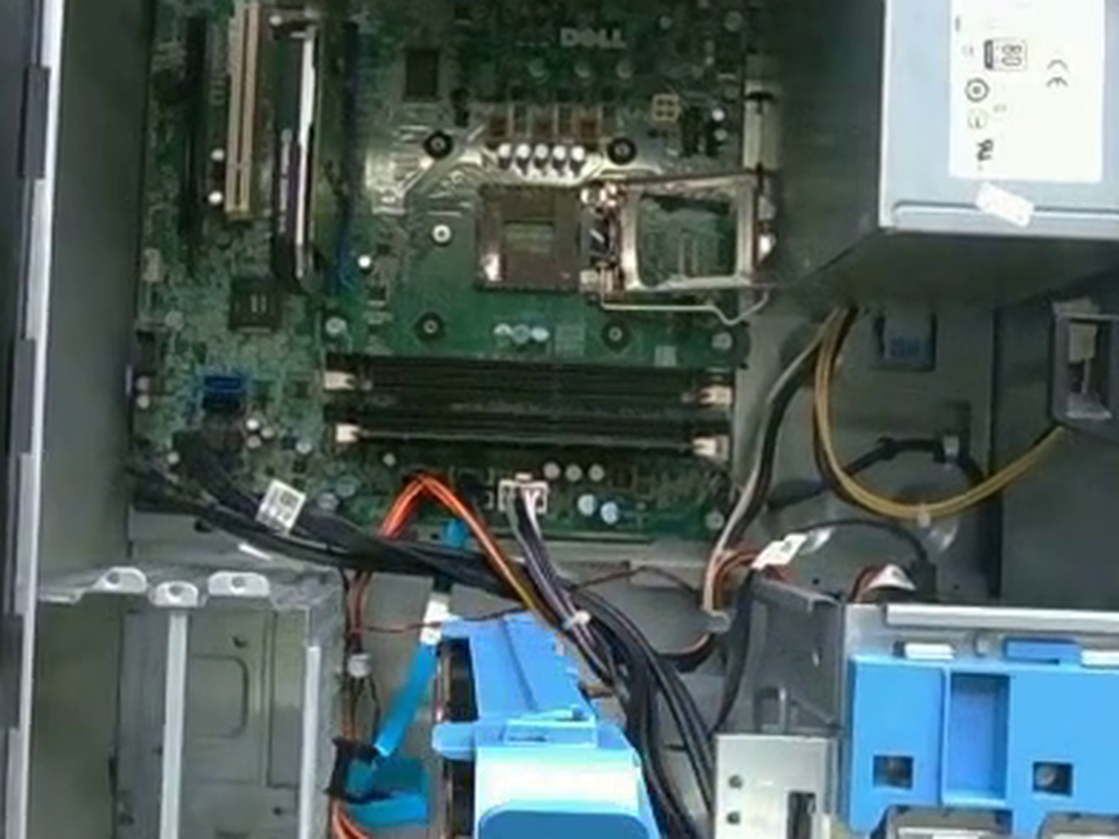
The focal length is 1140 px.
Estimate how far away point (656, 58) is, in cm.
46.1
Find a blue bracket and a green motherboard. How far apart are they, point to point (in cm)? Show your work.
Blue bracket: at (1025, 737), depth ≈ 30.1 cm
Green motherboard: at (453, 199), depth ≈ 46.2 cm
Offset across the image ≈ 23.7 cm
Depth offset = 46.2 - 30.1 = 16.1 cm
Total distance = √(offset across the image² + depth offset²) = √(23.7² + 16.1²) = 28.7 cm
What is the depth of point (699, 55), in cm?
46.0
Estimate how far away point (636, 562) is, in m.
0.462
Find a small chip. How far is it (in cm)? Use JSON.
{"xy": [256, 304], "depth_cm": 46.1}
